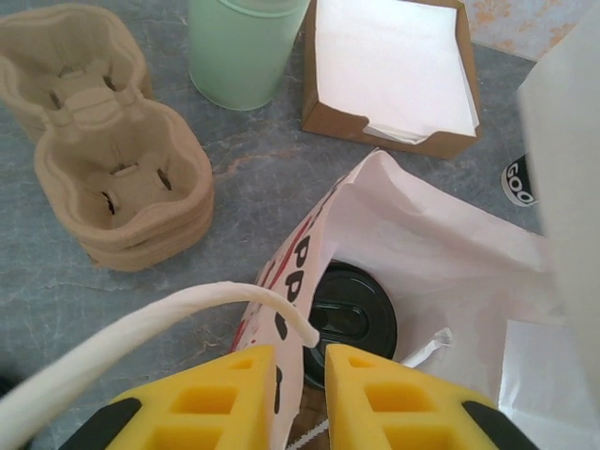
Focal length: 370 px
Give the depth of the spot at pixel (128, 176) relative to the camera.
Approximately 29.2 cm.
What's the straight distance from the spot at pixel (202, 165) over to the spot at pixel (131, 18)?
~26.8 cm
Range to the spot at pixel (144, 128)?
The spot at pixel (144, 128) sits about 28.4 cm away.
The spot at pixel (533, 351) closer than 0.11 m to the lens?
No.
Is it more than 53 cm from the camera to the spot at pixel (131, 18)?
No.
